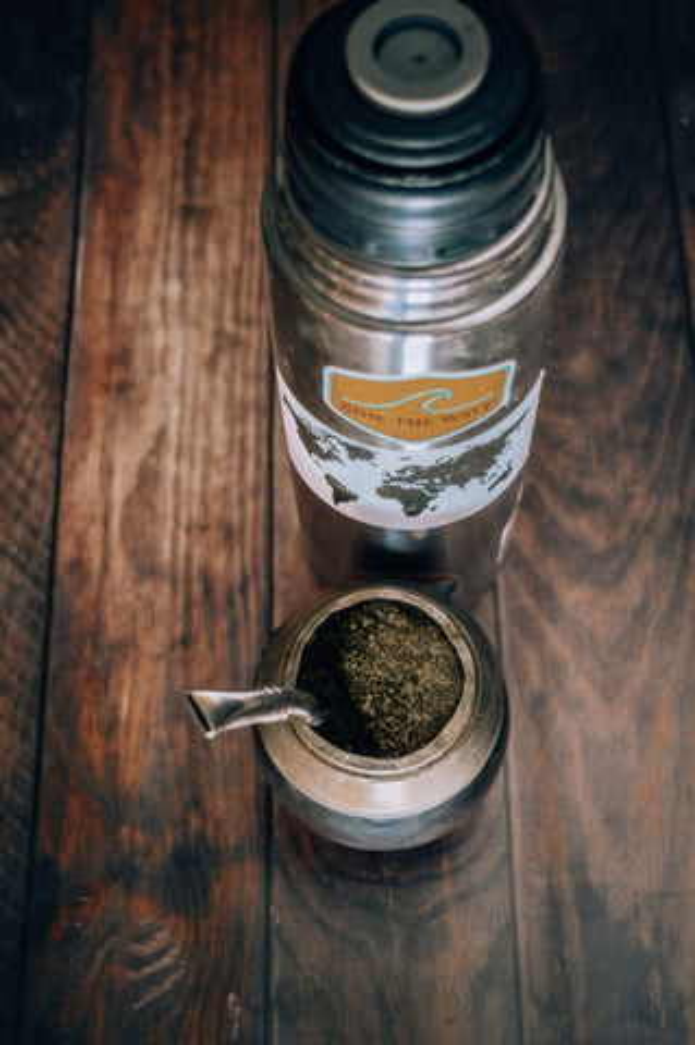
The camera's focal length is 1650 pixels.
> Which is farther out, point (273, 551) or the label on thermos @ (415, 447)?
point (273, 551)
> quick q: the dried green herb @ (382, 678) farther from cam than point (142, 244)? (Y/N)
N
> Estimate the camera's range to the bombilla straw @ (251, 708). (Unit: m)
0.546
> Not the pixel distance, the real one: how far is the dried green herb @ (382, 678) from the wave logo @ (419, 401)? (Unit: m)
0.114
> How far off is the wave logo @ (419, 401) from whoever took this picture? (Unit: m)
0.549
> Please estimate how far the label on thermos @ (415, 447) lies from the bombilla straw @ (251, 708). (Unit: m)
0.106
